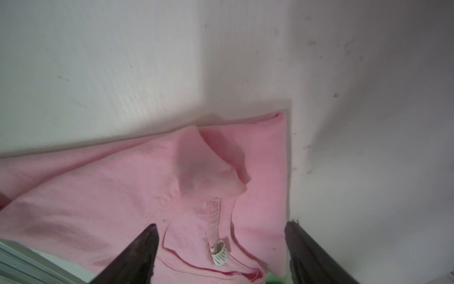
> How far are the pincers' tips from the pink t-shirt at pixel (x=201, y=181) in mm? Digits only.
32
